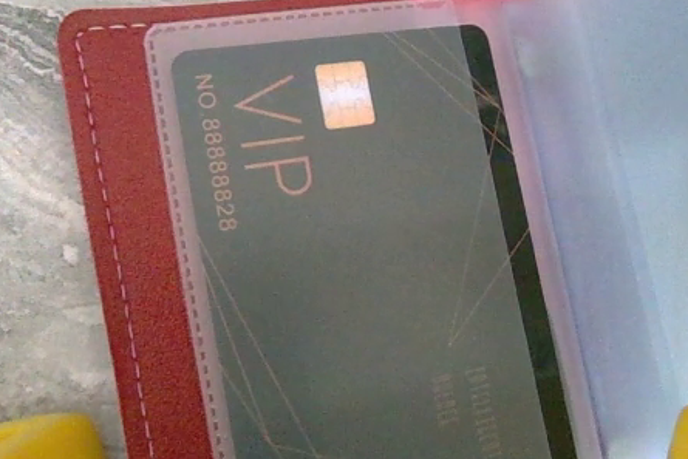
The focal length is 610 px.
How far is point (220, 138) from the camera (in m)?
0.095
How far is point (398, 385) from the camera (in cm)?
9.5
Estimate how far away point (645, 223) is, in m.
0.103
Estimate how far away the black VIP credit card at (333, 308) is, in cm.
10.1
